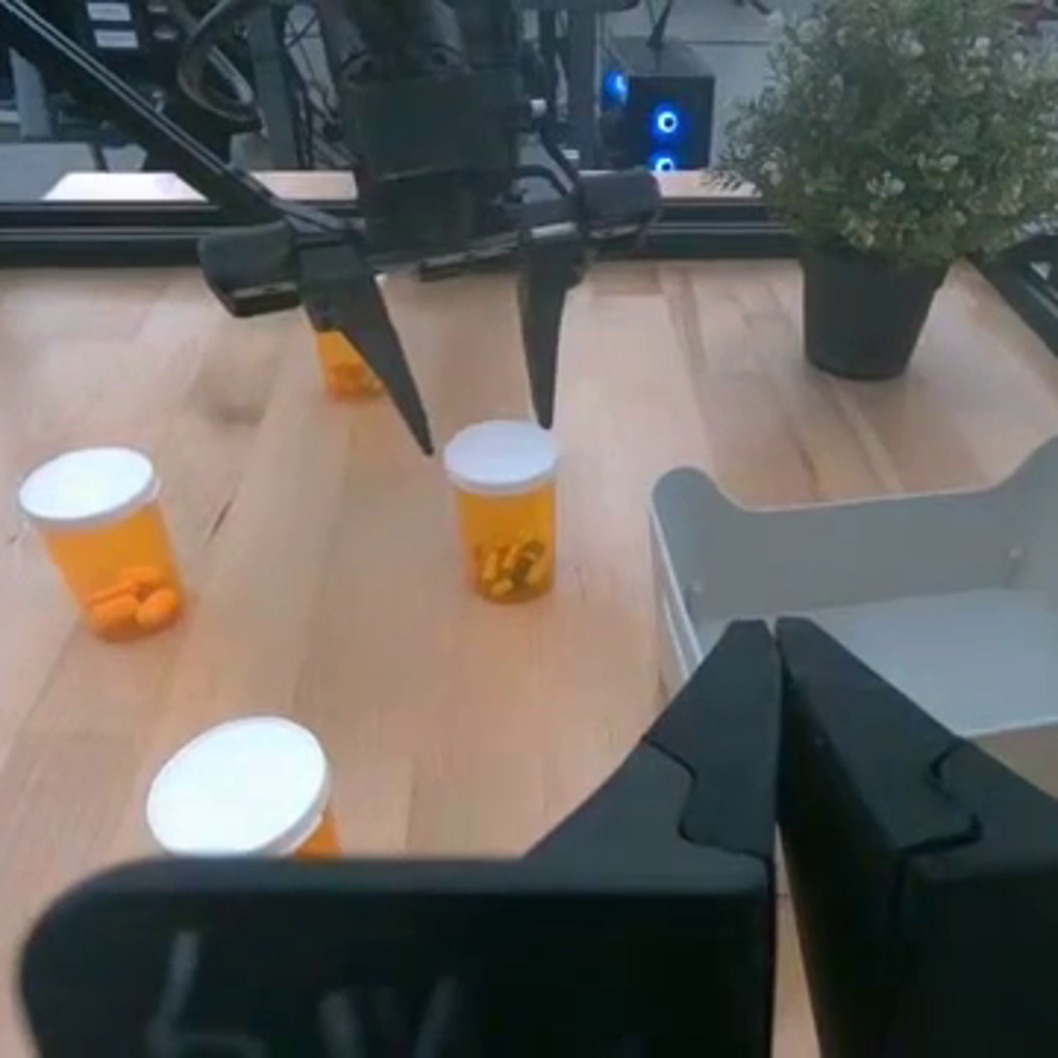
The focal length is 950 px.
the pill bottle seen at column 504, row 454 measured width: 3.7 centimetres
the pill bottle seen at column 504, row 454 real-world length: 7.5 centimetres
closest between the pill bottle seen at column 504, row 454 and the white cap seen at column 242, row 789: The white cap
